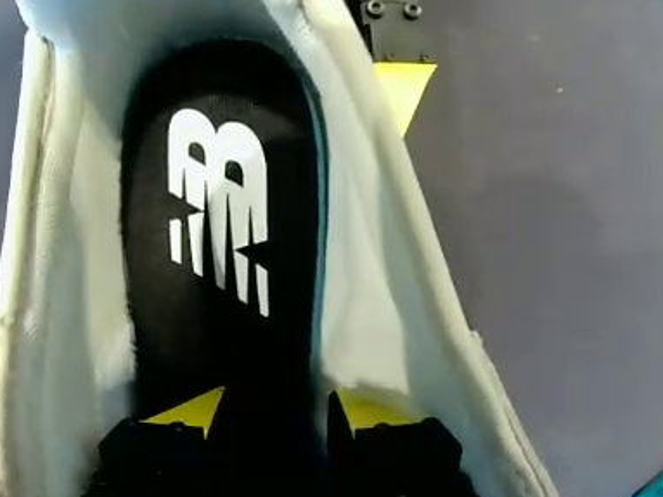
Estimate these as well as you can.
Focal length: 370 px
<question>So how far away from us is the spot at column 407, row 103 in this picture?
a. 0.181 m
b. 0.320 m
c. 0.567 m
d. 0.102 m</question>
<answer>d</answer>
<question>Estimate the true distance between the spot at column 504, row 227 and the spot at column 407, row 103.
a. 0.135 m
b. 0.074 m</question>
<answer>b</answer>
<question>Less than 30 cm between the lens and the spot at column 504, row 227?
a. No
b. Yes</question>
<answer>b</answer>
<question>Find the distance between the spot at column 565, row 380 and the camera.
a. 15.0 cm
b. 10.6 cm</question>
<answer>a</answer>
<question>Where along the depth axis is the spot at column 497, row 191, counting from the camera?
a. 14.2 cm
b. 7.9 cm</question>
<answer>a</answer>
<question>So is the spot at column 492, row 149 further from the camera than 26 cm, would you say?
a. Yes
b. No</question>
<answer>b</answer>
